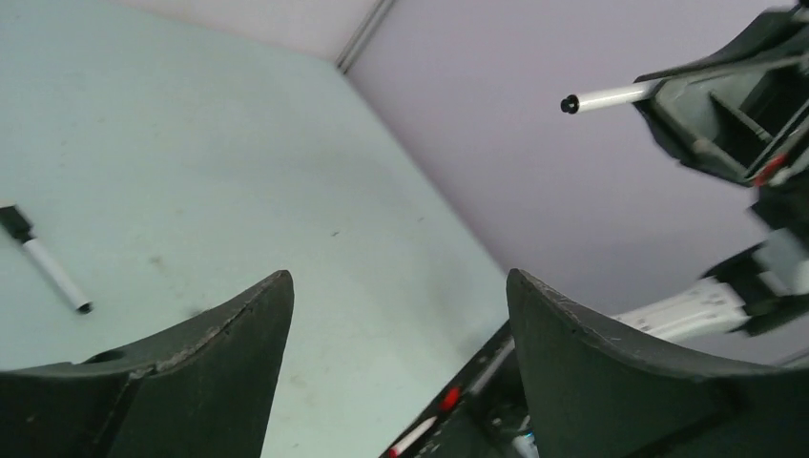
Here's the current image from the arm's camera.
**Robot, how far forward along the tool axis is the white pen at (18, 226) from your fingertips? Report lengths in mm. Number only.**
121

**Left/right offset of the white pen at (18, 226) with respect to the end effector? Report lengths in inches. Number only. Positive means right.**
-11.7

